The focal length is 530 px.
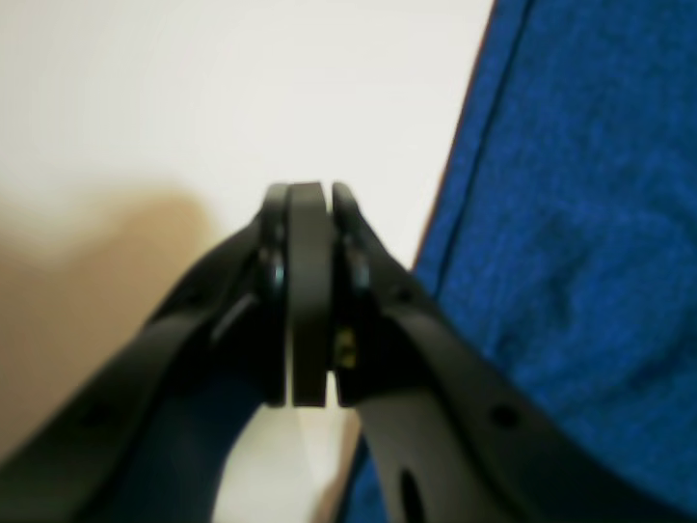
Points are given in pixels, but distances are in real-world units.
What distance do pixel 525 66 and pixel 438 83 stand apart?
30mm

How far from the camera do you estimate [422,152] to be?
0.565ft

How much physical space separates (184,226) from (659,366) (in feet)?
0.52

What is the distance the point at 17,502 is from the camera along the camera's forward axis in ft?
0.16

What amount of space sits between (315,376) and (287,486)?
0.289 ft

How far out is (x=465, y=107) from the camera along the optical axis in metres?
0.18

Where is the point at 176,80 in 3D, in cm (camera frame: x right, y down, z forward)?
(-6.0, -6.3, 17.6)

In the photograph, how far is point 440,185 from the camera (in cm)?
17.3

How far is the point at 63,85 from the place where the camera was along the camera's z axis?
0.18 metres

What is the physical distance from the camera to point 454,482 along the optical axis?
0.212 ft

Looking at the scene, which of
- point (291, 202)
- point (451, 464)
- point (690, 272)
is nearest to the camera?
point (451, 464)

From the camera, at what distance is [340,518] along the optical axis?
0.561ft

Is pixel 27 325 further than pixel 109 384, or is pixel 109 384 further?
pixel 27 325

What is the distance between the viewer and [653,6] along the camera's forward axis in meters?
0.17

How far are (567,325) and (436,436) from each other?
11.5cm

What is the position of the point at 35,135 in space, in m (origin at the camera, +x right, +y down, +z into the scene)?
(-0.114, -0.046, 0.179)

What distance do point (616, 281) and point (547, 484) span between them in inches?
5.17

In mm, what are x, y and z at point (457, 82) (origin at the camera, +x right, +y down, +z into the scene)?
(35, -58, 171)

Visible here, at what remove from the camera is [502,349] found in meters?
0.17

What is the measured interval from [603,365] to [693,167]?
0.07 m

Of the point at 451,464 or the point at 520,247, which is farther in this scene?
the point at 520,247

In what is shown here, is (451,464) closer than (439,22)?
Yes

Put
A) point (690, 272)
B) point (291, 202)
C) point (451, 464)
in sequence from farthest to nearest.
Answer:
point (690, 272)
point (291, 202)
point (451, 464)
